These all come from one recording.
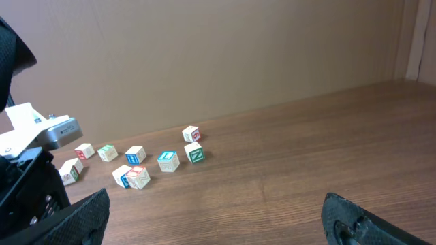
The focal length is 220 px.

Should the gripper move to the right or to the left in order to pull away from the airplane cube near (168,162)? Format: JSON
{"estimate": "right"}
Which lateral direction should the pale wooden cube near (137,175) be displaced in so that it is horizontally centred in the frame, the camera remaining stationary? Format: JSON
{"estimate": "right"}
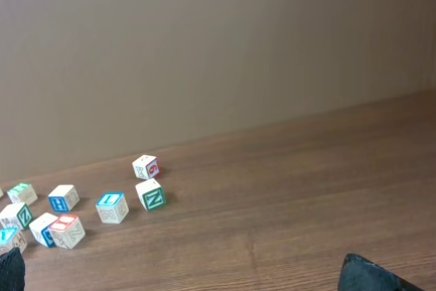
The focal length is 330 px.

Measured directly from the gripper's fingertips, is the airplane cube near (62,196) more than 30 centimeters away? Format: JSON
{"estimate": true}
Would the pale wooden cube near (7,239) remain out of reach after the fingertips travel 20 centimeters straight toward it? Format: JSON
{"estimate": true}
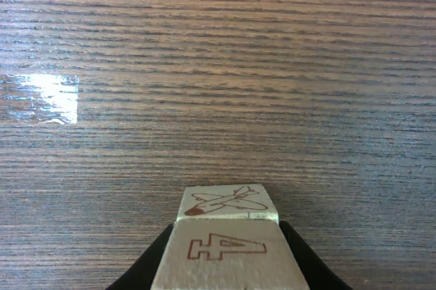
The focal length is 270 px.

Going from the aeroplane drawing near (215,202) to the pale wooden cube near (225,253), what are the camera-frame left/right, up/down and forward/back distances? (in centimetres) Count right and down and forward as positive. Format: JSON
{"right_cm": 0.4, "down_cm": 0.8, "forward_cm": -2.3}
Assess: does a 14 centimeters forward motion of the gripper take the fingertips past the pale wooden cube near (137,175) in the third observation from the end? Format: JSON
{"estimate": false}
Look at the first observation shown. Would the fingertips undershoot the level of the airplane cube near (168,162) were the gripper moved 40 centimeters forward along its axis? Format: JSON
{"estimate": false}
